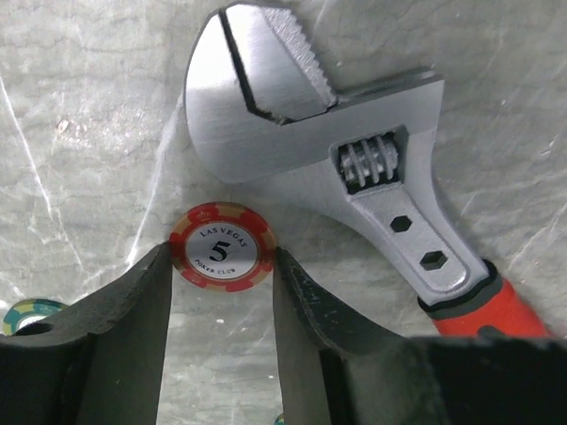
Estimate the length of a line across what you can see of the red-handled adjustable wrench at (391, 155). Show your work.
Physical span ≈ 4.9 cm
Edges: (345, 223), (443, 82)
Span in the image = √((443 − 345)² + (223 − 82)²) = 172 px
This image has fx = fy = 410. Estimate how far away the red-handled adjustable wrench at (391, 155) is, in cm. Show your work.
Depth = focal length × physical span / span in the image = 410 × 4.9 / 172 = 11.7 cm
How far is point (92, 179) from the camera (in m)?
0.138
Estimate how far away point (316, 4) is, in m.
0.106
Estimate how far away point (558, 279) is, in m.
0.154
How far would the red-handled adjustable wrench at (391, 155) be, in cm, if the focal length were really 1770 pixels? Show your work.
Depth = focal length × physical span / span in the image = 1770 × 4.9 / 172 = 50.4 cm
